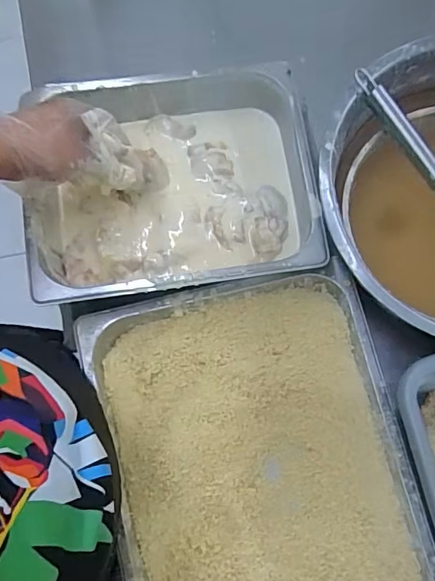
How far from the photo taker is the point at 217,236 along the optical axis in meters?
0.586

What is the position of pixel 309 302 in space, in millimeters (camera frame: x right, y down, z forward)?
(111, 16, 558)

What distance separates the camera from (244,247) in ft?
1.904

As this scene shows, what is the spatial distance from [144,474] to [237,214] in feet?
1.058

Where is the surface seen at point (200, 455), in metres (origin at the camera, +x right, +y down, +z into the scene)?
(-0.020, 0.188, 0.516)

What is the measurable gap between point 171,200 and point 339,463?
0.378m

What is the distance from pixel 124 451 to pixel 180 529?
0.109 m

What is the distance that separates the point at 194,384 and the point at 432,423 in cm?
27.9

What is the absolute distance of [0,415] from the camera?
0.305 metres

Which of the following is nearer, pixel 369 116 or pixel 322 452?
pixel 322 452

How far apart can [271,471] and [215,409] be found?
0.338 feet

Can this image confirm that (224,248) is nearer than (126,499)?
No

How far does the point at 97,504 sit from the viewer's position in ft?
1.132

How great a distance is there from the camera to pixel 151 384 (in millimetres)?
553

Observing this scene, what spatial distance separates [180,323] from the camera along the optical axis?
0.567 m

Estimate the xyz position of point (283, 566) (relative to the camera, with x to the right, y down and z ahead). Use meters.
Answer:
(0.074, 0.313, 0.488)

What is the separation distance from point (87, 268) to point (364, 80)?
14.91 inches

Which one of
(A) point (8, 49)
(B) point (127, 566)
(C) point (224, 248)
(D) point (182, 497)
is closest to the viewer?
(B) point (127, 566)

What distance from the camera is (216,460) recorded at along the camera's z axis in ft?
1.711

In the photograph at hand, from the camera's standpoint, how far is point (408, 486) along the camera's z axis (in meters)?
0.461

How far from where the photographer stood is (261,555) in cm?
49.4

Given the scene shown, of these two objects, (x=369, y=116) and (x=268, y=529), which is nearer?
(x=268, y=529)

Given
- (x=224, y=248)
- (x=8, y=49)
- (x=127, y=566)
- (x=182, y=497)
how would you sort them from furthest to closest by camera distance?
(x=8, y=49) > (x=224, y=248) > (x=182, y=497) > (x=127, y=566)
